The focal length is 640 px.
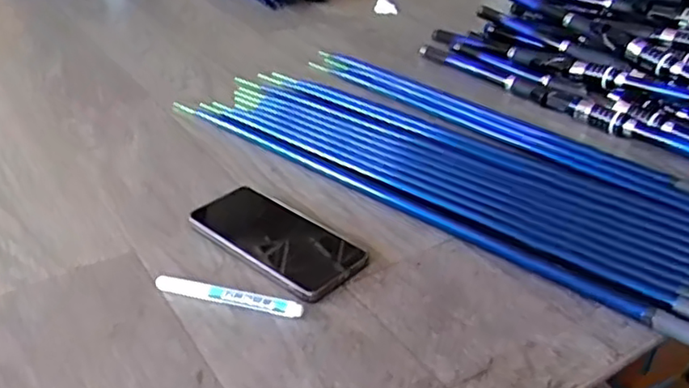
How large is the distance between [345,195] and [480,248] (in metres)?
0.146

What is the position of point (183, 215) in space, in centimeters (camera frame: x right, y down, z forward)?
(-15.0, 2.0, 59.7)

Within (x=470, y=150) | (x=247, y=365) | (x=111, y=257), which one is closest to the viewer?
(x=247, y=365)

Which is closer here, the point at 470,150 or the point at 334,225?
the point at 334,225

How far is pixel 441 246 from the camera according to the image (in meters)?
0.568

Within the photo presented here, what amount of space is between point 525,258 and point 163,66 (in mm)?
624

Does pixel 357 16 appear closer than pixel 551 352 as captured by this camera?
No

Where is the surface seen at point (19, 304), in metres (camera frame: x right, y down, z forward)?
(-0.251, 0.085, 0.493)

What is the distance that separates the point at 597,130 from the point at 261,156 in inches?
15.83

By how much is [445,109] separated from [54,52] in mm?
601

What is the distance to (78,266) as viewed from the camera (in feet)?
1.755

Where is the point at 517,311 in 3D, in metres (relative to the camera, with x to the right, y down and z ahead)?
(0.136, 0.092, 0.501)

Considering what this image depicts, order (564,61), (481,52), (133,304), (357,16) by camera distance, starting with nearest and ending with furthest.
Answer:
1. (133,304)
2. (564,61)
3. (481,52)
4. (357,16)

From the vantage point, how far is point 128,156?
0.704m

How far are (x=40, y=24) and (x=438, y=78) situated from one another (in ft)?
2.163

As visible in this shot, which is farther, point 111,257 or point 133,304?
point 111,257

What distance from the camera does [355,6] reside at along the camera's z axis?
121.4 centimetres

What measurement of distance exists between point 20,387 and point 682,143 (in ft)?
2.280

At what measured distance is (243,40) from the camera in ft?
3.333

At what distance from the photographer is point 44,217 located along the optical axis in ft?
1.954

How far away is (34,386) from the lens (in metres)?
0.422

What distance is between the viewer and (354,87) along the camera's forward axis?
85.4 centimetres

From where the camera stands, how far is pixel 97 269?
1.746ft
